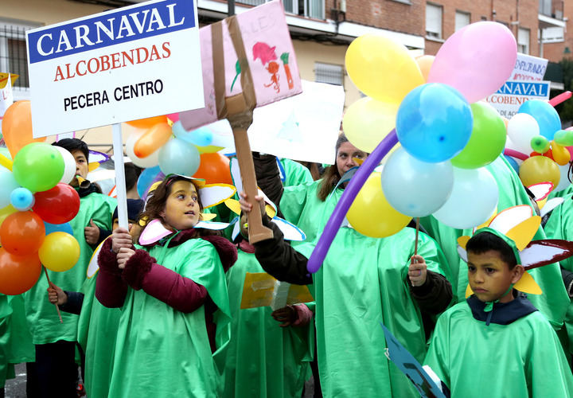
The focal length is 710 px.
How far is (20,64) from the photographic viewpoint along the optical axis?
1334 centimetres

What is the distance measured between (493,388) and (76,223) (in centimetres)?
315

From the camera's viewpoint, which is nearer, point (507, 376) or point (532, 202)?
point (507, 376)

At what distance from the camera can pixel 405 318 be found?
11.2 feet

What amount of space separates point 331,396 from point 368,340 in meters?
0.34

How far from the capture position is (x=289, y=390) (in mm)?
4426

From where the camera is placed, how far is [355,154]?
3.75m

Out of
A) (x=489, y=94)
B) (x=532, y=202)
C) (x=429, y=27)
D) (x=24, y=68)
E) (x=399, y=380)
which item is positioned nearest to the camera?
(x=489, y=94)

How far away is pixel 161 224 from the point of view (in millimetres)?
3707

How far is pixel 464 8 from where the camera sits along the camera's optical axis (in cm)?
2350

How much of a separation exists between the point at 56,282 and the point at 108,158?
2.52 m

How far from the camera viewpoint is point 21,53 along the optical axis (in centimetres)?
1322

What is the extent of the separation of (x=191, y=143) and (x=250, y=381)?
4.87ft

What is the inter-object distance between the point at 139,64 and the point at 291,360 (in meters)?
2.11

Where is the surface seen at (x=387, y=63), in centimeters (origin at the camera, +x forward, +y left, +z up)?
(261, -37, 50)

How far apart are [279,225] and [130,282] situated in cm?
80

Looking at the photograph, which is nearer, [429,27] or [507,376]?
[507,376]

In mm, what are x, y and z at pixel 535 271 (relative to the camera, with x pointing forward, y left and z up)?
(3729, -1309, -379)

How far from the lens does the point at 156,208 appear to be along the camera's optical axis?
376cm

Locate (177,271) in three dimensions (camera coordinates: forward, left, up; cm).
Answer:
(350, 54, -36)

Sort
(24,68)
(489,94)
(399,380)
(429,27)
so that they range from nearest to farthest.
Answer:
(489,94), (399,380), (24,68), (429,27)

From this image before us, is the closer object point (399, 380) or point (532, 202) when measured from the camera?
point (399, 380)

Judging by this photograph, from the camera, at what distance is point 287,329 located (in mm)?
4375
